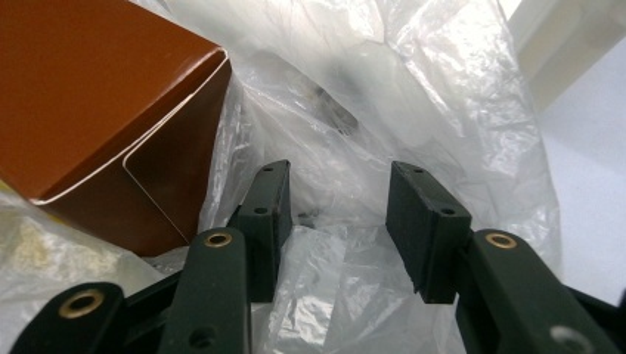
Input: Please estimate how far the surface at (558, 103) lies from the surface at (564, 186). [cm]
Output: 4.3
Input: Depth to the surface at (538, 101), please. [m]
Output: 0.119
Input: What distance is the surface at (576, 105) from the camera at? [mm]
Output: 139
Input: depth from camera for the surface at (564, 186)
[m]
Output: 0.118
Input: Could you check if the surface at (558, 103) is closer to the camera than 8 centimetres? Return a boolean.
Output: false
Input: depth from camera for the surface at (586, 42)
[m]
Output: 0.091
